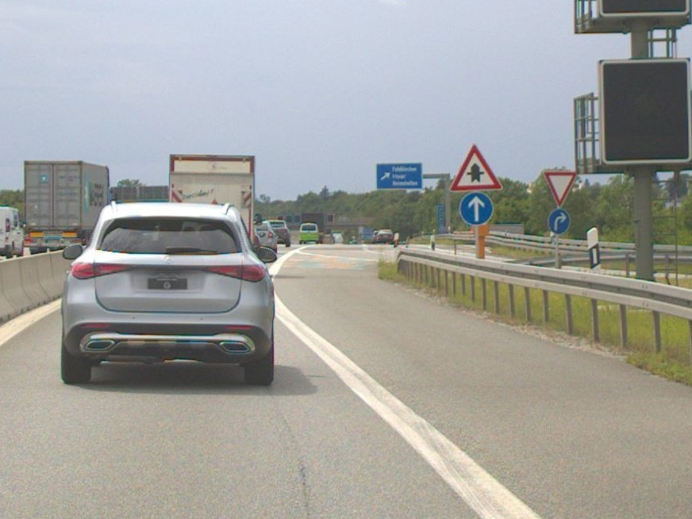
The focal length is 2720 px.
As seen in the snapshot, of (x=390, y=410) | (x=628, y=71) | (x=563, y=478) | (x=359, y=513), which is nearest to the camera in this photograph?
(x=359, y=513)

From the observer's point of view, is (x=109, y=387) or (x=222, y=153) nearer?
(x=109, y=387)

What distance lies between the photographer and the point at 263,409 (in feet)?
67.9

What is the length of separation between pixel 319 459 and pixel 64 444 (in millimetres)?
1880

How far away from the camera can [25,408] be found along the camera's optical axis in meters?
20.6

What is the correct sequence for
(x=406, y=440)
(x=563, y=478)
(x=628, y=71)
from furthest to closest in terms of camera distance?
(x=628, y=71)
(x=406, y=440)
(x=563, y=478)

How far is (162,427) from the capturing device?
19.0 meters

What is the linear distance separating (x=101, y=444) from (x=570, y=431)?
3658mm

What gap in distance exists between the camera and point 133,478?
1526 centimetres

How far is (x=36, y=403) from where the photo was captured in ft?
67.9

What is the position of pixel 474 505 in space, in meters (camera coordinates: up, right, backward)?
(-1.27, 0.67, -14.19)

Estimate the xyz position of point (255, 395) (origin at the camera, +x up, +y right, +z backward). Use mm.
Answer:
(-1100, -741, -22139)

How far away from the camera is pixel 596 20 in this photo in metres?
44.1

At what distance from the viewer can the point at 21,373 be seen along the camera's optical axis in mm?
25066

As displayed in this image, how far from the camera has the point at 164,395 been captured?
2200cm

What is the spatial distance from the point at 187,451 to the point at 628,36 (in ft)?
85.2

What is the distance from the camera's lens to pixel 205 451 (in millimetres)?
17138

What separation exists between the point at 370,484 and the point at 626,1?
2728 centimetres

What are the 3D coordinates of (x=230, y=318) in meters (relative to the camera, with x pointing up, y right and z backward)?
(-0.49, -0.96, -22.54)

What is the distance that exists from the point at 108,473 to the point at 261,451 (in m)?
1.85

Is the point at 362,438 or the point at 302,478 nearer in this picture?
the point at 302,478

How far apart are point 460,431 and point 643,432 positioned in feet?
4.52

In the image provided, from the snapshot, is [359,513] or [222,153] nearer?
[359,513]
